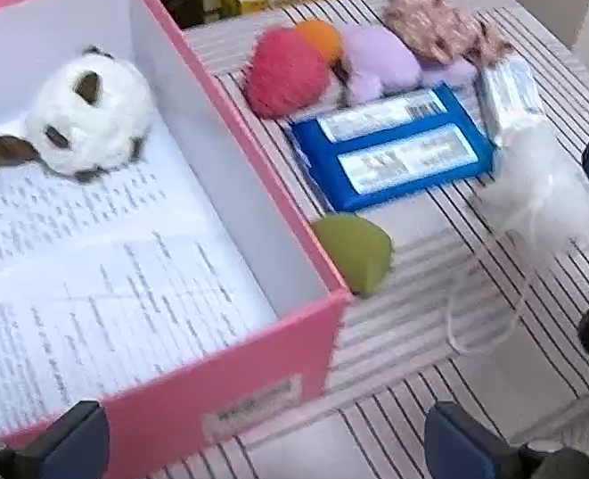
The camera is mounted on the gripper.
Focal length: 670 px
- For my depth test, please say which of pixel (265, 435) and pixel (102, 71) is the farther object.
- pixel (102, 71)
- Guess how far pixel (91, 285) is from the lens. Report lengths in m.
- about 0.381m
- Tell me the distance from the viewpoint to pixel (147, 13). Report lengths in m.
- about 0.399m
